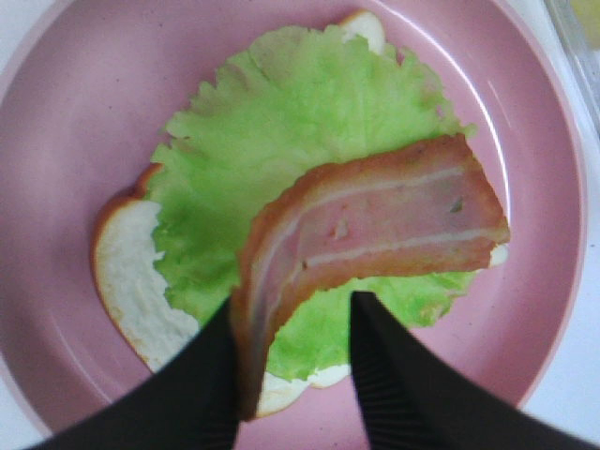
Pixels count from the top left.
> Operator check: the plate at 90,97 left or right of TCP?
left
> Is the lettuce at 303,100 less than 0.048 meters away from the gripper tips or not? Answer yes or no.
no
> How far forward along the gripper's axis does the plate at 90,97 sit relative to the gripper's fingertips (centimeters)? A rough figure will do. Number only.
6
